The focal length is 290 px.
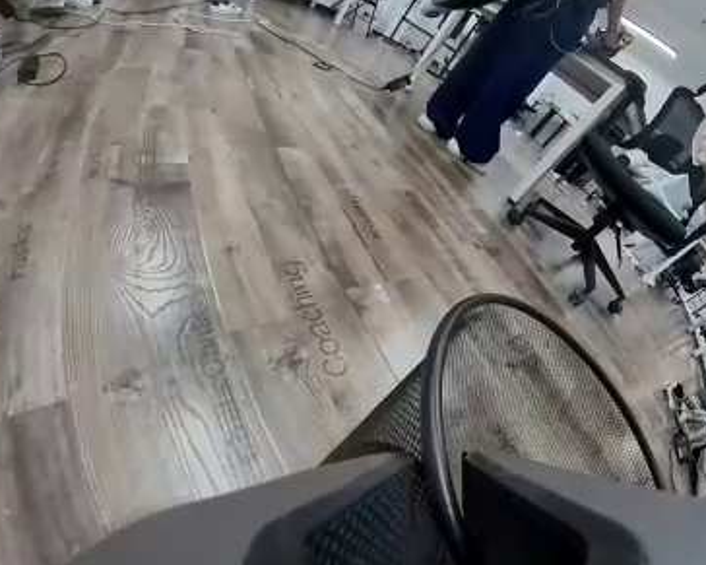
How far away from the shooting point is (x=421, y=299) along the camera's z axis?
56.6cm

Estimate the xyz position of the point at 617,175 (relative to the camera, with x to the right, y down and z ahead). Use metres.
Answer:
(0.843, -0.385, 0.686)

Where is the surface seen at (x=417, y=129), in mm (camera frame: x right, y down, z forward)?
(279, -743, 1309)

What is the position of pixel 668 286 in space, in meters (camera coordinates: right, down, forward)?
(4.804, -0.034, 2.862)

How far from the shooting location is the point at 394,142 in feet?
3.440

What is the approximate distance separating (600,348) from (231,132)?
1.273 meters

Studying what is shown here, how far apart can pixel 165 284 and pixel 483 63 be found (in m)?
1.334

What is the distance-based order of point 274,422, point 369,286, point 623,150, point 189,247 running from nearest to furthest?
point 274,422 < point 189,247 < point 369,286 < point 623,150

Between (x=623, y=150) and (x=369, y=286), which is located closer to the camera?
(x=369, y=286)

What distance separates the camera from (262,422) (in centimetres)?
33.1

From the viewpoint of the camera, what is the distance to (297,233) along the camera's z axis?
0.552 meters

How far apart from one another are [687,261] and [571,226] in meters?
4.182

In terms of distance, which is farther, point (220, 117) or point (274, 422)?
point (220, 117)

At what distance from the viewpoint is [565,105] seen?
4.391 m

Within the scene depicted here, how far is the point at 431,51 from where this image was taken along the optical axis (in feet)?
5.166

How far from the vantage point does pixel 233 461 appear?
0.293m

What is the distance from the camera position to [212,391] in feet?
1.097

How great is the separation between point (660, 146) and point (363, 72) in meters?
1.669

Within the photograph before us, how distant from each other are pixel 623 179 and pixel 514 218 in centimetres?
44.3

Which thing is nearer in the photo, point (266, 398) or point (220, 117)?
point (266, 398)

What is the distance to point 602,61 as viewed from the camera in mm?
768

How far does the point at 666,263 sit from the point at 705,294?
272.3 cm

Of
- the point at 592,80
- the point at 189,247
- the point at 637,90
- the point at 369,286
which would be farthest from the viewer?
the point at 592,80
